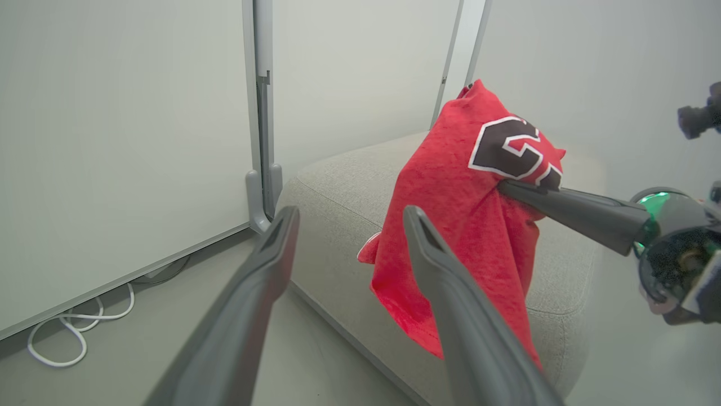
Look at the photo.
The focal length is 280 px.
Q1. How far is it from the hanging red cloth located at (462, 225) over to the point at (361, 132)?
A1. 37.8 in.

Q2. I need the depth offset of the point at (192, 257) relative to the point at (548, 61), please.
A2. -14.7 in.

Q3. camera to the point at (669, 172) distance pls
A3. 39.8 in.

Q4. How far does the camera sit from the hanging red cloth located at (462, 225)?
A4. 7.7 in.

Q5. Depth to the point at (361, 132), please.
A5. 43.9 in.

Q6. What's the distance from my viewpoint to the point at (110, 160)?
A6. 20.0 in.

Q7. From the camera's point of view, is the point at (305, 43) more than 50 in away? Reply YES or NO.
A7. NO.

